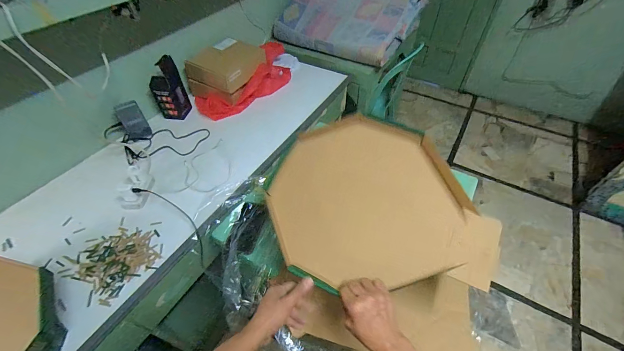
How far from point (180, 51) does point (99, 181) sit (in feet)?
2.014

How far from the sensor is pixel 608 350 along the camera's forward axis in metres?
1.121

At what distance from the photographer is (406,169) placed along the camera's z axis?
61.2 centimetres

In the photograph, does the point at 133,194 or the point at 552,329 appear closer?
the point at 133,194

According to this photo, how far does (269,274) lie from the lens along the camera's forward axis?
70.2 centimetres

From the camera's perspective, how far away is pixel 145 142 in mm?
1021

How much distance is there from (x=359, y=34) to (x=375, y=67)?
17.9 centimetres

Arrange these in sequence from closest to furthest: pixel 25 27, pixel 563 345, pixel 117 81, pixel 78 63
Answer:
pixel 25 27 < pixel 78 63 < pixel 117 81 < pixel 563 345

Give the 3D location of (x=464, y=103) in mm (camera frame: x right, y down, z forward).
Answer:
(1330, -627, 2423)

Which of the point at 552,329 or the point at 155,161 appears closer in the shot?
the point at 155,161

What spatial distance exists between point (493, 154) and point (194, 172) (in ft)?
6.129

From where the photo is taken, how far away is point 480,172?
189.7cm

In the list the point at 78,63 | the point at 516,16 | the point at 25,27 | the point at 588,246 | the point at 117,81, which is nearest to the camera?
the point at 25,27

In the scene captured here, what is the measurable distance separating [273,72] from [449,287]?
3.368 feet

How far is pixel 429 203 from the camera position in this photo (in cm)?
58.6

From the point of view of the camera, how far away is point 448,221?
0.562 m

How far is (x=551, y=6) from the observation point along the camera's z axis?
1856mm

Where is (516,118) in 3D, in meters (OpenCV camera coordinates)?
(1.688, -0.470, 2.294)

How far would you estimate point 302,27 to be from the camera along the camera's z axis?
1.426m

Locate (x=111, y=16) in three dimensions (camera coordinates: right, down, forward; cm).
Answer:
(-60.7, -48.1, 84.3)

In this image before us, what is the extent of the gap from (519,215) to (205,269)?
1663 mm

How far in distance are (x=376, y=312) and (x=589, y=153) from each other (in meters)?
2.547

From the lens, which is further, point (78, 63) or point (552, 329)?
point (552, 329)
